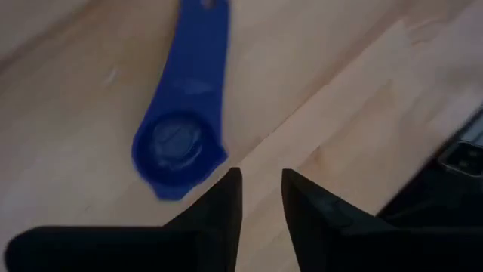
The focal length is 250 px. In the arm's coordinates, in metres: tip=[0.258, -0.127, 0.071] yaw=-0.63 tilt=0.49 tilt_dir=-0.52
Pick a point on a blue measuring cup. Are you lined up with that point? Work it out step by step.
Blue measuring cup: at (181, 129)
Where the gripper would land: (209, 138)
Error right in the image ≈ -0.019 m
Error up in the image ≈ 0.009 m
Image right, in the arm's axes = (cos(yaw), sin(yaw)) = (cos(-0.63), sin(-0.63)) = (0.808, -0.589)
Image up, in the arm's axes = (-sin(yaw), cos(yaw)) = (0.589, 0.808)
Move = error right × image right + error up × image up = -0.019 × (0.808, -0.589) + 0.009 × (0.589, 0.808) = (-0.010, 0.018) m
Target = tip + move = (0.258, -0.127) + (-0.010, 0.018) = (0.248, -0.109) m
Length of the move = √((-0.010)² + 0.018²) = 0.021 m
Lined up (within 0.02 m)? 0.021 ≥ 0.02, so no
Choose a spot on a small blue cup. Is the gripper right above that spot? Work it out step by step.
Small blue cup: at (178, 148)
Where the gripper would land: (209, 138)
Error right in the image ≈ -0.022 m
Error up in the image ≈ -0.004 m
Image right, in the arm's axes = (cos(yaw), sin(yaw)) = (cos(-0.63), sin(-0.63)) = (0.808, -0.589)
Image up, in the arm's axes = (-sin(yaw), cos(yaw)) = (0.589, 0.808)
Move = error right × image right + error up × image up = -0.022 × (0.808, -0.589) + (-0.004) × (0.589, 0.808) = (-0.020, 0.010) m
Target = tip + move = (0.258, -0.127) + (-0.020, 0.010) = (0.238, -0.117) m
Length of the move = √((-0.020)² + 0.010²) = 0.022 m
Lined up (within 0.02 m)? 0.022 ≥ 0.02, so no
